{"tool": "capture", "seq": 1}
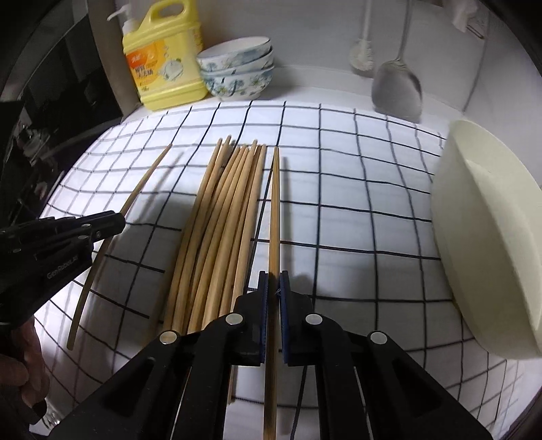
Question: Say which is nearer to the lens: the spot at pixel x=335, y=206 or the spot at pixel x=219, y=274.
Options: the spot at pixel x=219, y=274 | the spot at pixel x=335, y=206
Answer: the spot at pixel x=219, y=274

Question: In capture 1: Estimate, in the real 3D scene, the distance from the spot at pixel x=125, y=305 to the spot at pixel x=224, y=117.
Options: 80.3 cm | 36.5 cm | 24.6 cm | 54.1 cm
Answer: 24.6 cm

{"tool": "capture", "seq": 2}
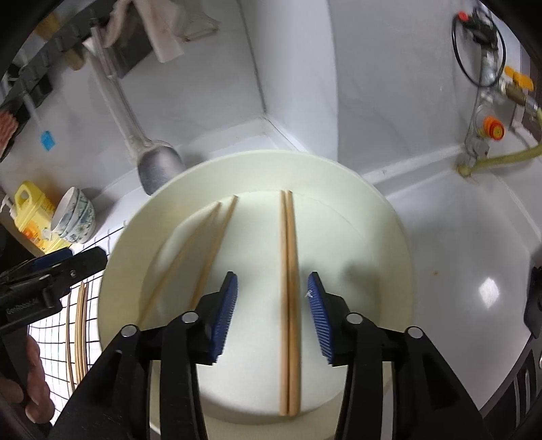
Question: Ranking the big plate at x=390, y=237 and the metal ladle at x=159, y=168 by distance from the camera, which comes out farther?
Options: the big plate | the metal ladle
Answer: the metal ladle

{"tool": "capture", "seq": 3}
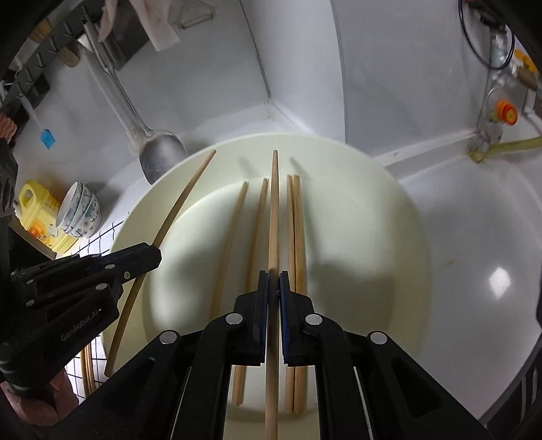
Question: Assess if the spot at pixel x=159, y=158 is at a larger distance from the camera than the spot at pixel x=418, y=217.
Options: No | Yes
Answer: Yes

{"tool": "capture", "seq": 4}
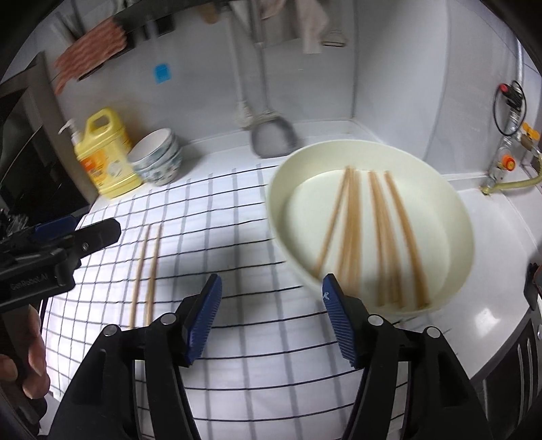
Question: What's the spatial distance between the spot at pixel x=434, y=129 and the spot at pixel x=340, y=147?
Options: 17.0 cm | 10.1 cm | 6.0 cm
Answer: 17.0 cm

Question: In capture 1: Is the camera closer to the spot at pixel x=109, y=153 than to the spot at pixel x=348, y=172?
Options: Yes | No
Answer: No

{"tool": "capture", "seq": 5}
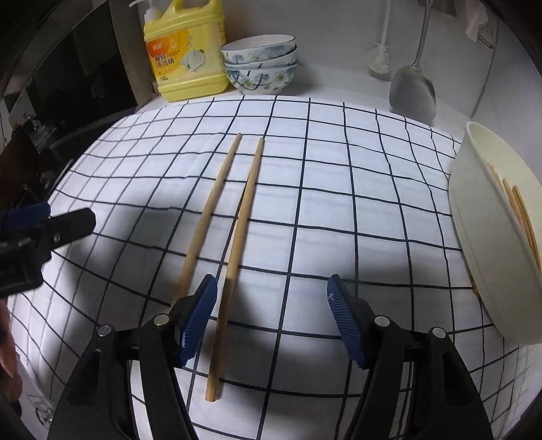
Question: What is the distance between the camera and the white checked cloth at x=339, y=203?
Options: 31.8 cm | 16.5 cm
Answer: 16.5 cm

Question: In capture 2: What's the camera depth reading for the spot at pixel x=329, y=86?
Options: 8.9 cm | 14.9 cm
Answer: 14.9 cm

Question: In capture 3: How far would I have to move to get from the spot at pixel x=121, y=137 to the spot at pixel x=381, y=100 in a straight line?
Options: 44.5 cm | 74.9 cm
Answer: 44.5 cm

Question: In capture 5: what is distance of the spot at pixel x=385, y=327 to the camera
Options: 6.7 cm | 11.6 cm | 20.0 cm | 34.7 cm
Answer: 6.7 cm

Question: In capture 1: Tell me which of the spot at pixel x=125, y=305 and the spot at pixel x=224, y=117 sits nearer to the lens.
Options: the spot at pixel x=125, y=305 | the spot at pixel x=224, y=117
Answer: the spot at pixel x=125, y=305

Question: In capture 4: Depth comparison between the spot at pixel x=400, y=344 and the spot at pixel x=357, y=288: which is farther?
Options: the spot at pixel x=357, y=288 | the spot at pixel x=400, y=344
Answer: the spot at pixel x=357, y=288

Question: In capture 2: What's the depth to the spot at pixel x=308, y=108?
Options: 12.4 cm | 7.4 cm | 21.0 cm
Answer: 21.0 cm

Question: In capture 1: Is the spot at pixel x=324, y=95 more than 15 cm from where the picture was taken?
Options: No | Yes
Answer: Yes

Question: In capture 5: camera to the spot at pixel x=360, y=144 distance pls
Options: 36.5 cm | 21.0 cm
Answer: 21.0 cm

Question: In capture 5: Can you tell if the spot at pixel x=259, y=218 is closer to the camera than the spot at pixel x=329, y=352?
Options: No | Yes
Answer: No

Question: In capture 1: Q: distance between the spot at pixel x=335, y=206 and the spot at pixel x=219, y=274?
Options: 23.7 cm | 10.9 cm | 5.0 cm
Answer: 10.9 cm

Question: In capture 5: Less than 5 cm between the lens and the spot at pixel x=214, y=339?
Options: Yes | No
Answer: No

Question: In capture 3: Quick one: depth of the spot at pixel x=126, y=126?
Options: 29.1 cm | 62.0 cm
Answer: 29.1 cm

